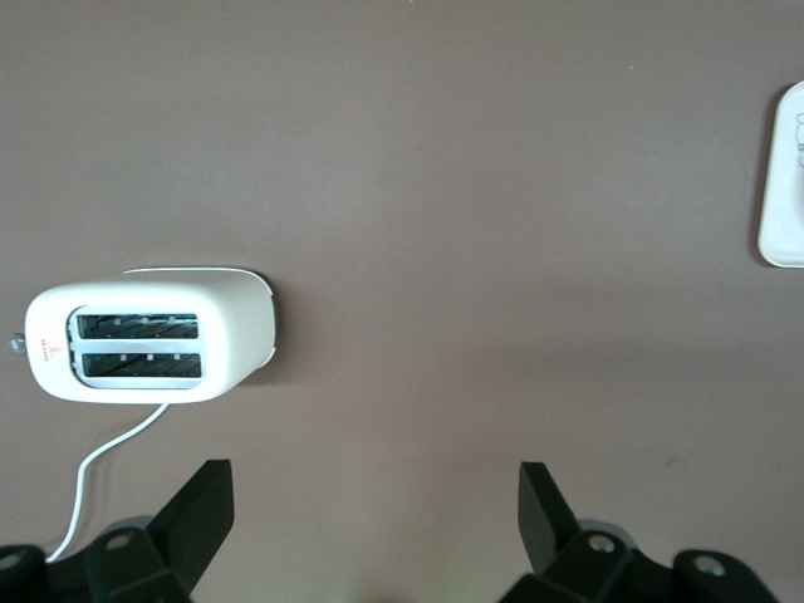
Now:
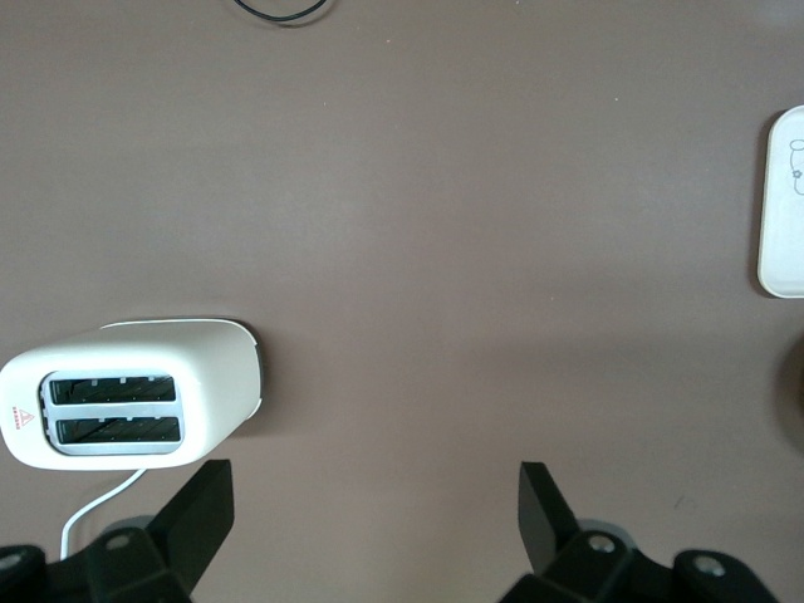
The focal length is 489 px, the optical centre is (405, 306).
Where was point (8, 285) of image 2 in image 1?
[31, 230]
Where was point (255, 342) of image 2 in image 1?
[271, 293]
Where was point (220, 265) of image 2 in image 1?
[239, 217]
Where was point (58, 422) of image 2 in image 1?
[84, 356]
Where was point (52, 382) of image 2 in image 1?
[79, 317]
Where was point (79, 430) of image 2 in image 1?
[103, 367]
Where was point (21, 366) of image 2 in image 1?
[51, 299]
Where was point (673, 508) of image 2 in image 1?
[665, 466]
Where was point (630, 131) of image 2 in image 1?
[642, 99]
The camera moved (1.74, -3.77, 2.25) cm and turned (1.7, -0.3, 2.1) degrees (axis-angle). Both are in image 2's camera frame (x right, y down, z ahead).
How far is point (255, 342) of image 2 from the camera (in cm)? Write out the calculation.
In image 1: (271, 293)
Lens distortion: small
Corrected for the turn = (271, 293) rotated by (-1.7, 0.3, -2.1) degrees = (274, 312)
Disparity in y = 312 - 342 = -30 px
Pixels from centre = 312 - 306 = 6 px
Depth = (focal length * move down - pixels from centre * move ahead) / disparity = (489 * (-3.77) - 6 * 2.25) / (-30) = (-1843.53 - 13.5) / (-30) = -1857.03 / (-30) = 61.9 cm
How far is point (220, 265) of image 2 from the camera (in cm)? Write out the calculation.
In image 1: (239, 217)
Lens distortion: small
Corrected for the turn = (239, 217) rotated by (-1.7, 0.3, -2.1) degrees = (240, 238)
Disparity in y = 238 - 265 = -27 px
Pixels from centre = 238 - 306 = -68 px
Depth = (focal length * move down - pixels from centre * move ahead) / disparity = (489 * (-3.77) - (-68) * 2.25) / (-27) = (-1843.53 - (-153)) / (-27) = -1690.53 / (-27) = 62.6 cm
